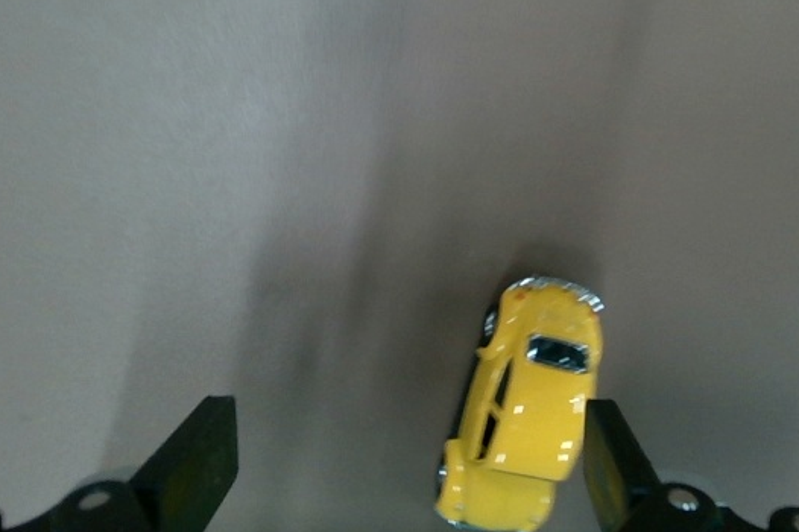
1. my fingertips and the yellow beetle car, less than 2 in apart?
No.
